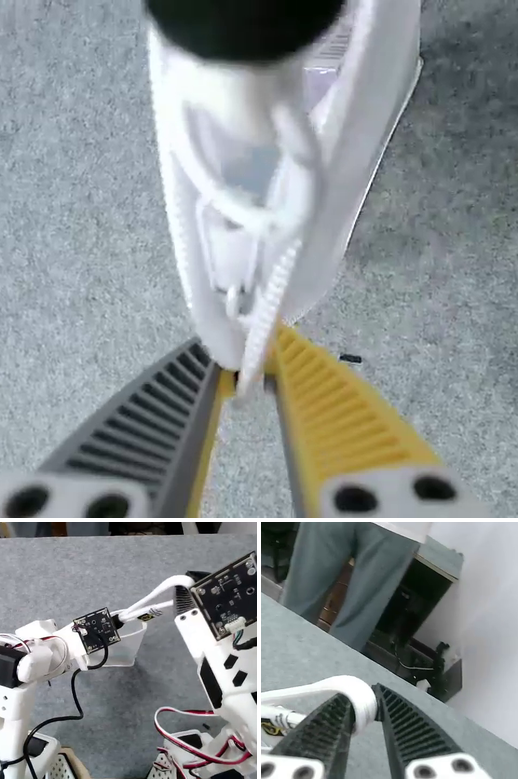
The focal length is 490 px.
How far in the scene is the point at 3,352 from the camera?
394 mm

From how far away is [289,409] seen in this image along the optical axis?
0.100 m

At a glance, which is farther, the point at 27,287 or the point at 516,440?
the point at 27,287

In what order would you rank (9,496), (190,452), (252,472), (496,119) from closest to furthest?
1. (9,496)
2. (190,452)
3. (496,119)
4. (252,472)

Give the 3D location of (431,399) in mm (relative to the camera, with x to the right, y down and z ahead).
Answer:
(95, 78, 271)

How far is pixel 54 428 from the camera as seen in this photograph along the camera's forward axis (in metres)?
0.383

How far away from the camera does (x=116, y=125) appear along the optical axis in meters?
0.328

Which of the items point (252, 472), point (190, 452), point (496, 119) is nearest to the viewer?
point (190, 452)

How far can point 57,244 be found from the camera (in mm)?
359

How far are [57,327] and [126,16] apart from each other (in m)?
0.223

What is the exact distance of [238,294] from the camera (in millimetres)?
106

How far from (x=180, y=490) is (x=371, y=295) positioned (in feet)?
0.684

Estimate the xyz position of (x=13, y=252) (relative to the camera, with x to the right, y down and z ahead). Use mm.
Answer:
(-186, -5, 377)

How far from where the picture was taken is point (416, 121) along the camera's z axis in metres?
0.256

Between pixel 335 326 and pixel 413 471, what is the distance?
0.690ft

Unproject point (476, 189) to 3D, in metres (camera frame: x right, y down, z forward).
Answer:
(0.111, -0.036, 0.249)

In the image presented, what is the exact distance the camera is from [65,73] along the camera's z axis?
338 millimetres

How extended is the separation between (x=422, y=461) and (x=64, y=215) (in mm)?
324

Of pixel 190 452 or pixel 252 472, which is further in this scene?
pixel 252 472

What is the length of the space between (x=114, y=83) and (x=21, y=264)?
0.156m

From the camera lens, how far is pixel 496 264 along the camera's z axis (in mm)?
250

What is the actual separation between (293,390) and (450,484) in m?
0.037

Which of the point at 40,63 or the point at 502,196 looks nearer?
the point at 502,196
